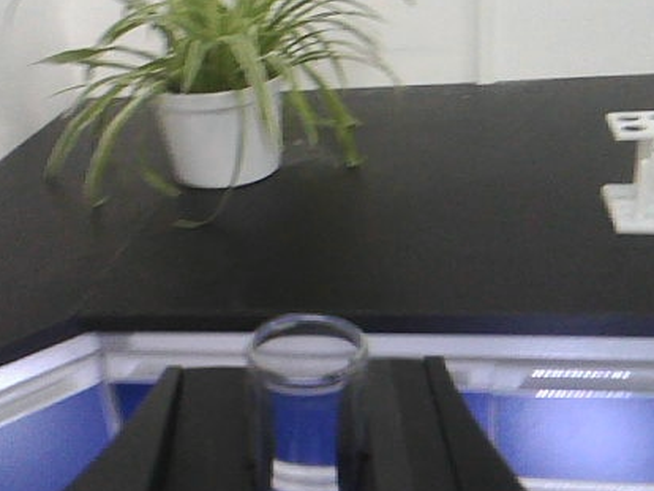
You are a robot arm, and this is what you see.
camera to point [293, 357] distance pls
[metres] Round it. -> 0.11 meters
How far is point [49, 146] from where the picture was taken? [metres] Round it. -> 1.18 meters
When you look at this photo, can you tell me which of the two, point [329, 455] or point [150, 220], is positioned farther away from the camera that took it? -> point [150, 220]
